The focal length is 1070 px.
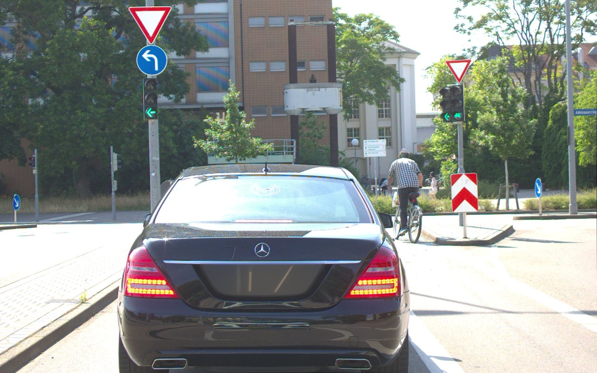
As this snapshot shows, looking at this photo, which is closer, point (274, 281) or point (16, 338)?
point (274, 281)

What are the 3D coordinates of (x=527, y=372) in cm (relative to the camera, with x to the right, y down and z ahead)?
(172, 140, 794)

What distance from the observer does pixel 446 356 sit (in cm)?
858

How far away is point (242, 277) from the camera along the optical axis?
6.02m

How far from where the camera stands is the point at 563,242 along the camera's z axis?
20900 millimetres

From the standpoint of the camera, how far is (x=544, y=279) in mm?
14527

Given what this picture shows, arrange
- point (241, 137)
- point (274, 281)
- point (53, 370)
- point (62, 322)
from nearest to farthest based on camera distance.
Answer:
point (274, 281) → point (53, 370) → point (62, 322) → point (241, 137)

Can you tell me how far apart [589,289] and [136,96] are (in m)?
49.5

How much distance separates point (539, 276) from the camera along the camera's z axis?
14.8 meters

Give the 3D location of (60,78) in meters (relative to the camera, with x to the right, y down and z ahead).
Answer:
(-12.83, -5.61, 57.81)

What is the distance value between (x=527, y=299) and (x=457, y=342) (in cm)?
333

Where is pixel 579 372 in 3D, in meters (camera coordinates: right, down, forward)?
(2.11, 1.41, 7.95)

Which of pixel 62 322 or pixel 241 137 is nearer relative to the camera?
pixel 62 322

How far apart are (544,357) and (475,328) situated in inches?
62.5

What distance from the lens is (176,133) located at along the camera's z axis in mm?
61119

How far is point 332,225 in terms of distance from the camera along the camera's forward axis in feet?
21.3

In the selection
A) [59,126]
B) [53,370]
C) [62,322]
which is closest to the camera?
[53,370]

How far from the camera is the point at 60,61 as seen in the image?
5846cm

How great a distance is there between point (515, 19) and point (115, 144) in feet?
112

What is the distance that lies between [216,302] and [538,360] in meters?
3.47

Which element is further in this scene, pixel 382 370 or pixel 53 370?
pixel 53 370

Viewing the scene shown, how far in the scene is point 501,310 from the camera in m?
11.3

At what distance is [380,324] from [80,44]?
5326 centimetres
